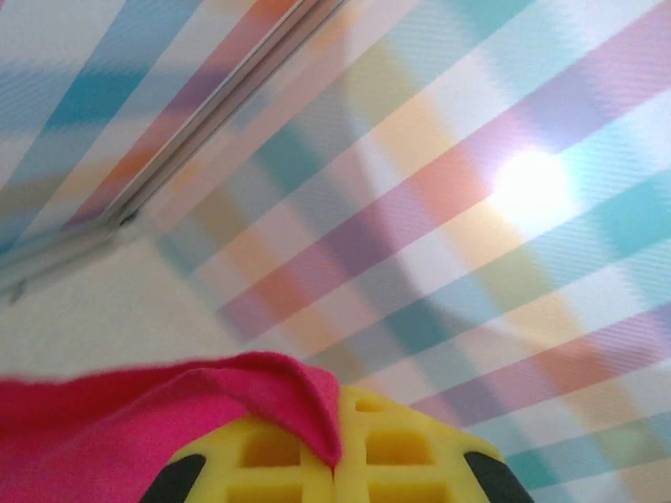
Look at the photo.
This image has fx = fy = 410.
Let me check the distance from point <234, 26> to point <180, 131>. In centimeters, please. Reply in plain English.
Measured in 3D, the distance from point <234, 26> to point <180, 131> is 22.4 centimeters.

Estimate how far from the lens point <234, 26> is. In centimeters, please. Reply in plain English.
Point <234, 26> has a depth from the camera of 46.6 centimeters.

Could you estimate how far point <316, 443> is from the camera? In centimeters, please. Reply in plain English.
The distance from the camera to point <316, 443> is 6.5 centimeters.

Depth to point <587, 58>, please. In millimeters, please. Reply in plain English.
The z-distance from the camera to point <587, 58> is 486 millimeters.

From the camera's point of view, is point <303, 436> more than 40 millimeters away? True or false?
true

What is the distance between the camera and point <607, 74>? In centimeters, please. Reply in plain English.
Looking through the camera, point <607, 74> is about 48.7 centimeters away.

